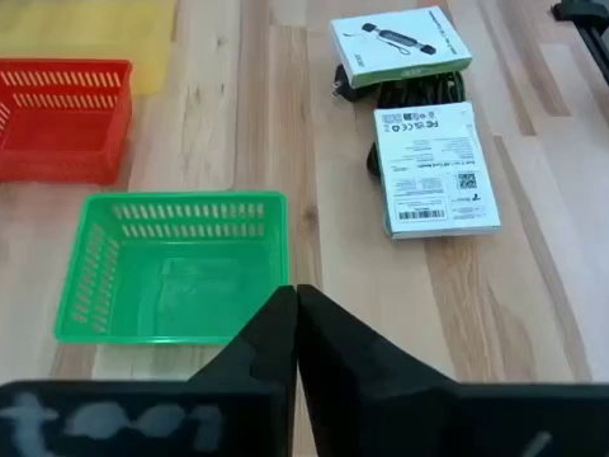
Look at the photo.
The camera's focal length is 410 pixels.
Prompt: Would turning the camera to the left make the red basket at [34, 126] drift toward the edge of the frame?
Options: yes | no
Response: no

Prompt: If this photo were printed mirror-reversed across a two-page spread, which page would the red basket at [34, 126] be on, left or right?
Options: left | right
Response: right

